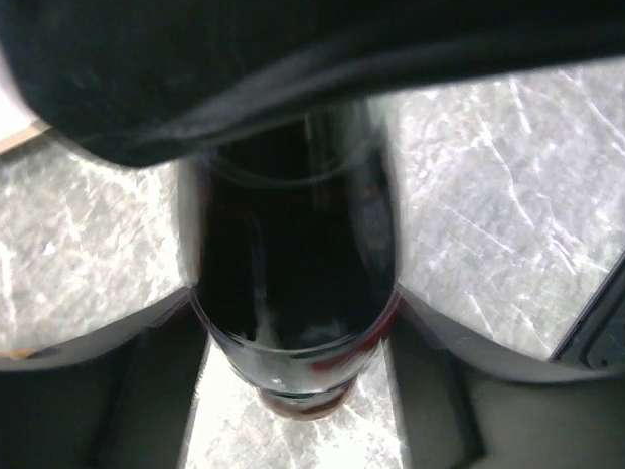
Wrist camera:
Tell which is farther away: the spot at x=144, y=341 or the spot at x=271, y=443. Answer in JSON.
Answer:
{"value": "spot at x=271, y=443"}
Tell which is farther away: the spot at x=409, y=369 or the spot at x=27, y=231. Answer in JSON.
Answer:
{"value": "spot at x=27, y=231"}
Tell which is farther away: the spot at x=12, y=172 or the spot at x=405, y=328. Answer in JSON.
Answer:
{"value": "spot at x=12, y=172"}
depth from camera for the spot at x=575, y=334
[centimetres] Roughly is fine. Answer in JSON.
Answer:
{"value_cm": 35}
